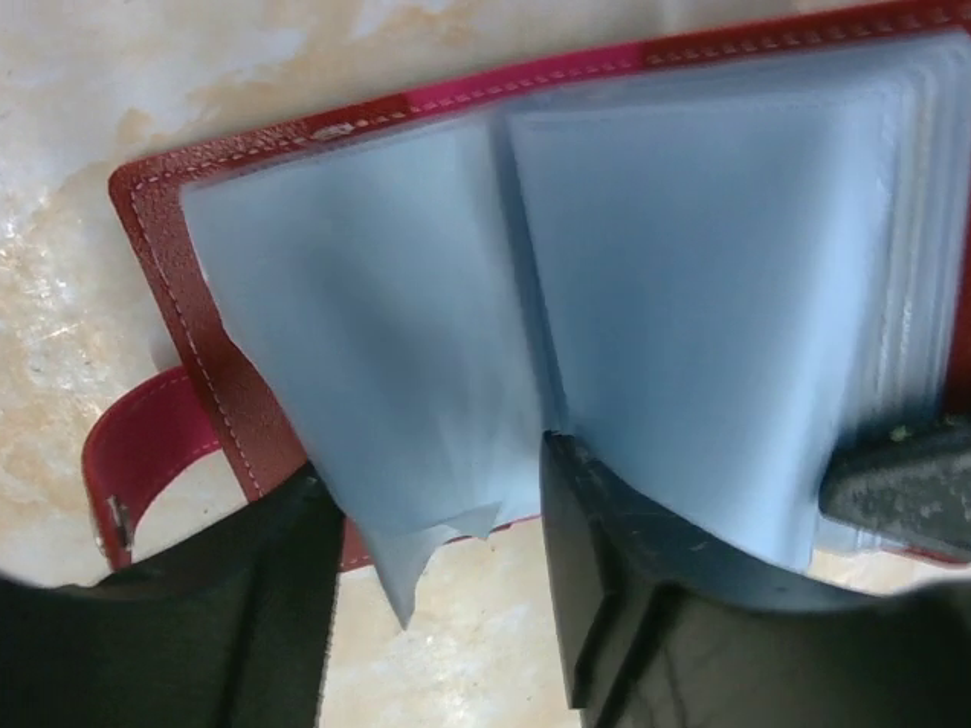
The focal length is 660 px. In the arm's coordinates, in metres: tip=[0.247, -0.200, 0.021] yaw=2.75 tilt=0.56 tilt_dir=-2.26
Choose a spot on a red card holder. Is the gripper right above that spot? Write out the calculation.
Red card holder: at (205, 408)
Where the gripper would land: (452, 451)
Offset right in the picture ≈ -0.053 m
Offset up in the picture ≈ 0.013 m
Picture right, in the arm's axes = (cos(yaw), sin(yaw)) = (cos(2.75), sin(2.75)) = (-0.924, 0.382)
Picture up, in the arm's axes = (-sin(yaw), cos(yaw)) = (-0.382, -0.924)
Move = offset right × picture right + offset up × picture up = -0.053 × (-0.924, 0.382) + 0.013 × (-0.382, -0.924) = (0.044, -0.032) m
New position = tip + move = (0.247, -0.200) + (0.044, -0.032) = (0.291, -0.232) m
Length of the move = √(0.044² + (-0.032)²) = 0.054 m
Lined up (within 0.02 m)? 0.054 ≥ 0.02, so no
